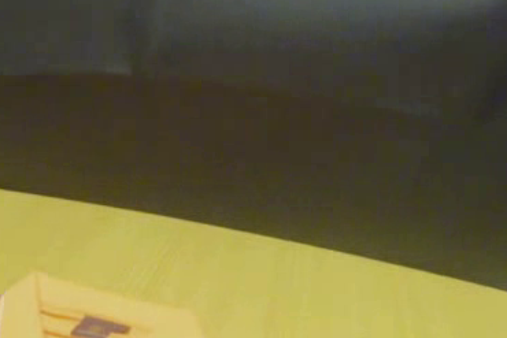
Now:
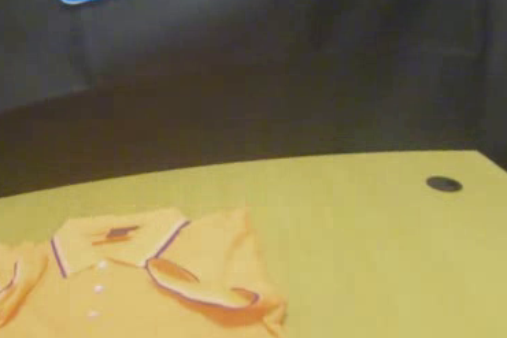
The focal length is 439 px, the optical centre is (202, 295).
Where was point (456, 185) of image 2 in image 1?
out of view
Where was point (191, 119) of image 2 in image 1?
[269, 162]
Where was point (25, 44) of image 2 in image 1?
out of view
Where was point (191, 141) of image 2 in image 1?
[257, 192]
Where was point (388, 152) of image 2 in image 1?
[506, 286]
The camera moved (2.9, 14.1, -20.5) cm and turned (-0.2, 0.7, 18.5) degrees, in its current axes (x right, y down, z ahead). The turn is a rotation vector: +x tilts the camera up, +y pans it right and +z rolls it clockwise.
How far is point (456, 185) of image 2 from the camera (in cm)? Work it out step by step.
Same point in image 1: out of view, so can't triangulate
Depth by eye ≈ 52.6 cm
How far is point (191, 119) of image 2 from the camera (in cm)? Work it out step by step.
Same point in image 1: (269, 162)
Lens distortion: too large to triangulate
Depth by eye ≈ 64.0 cm
